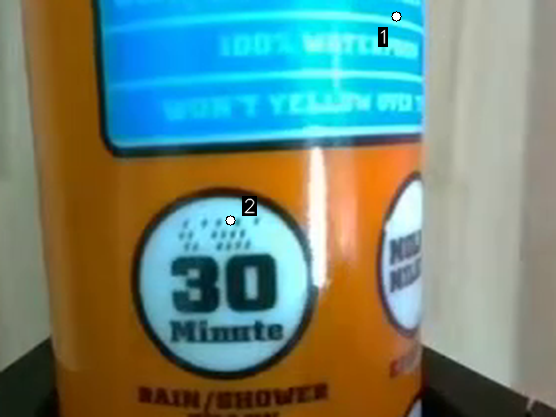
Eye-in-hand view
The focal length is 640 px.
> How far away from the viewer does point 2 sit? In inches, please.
2.4 in
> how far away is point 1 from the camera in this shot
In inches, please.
2.6 in
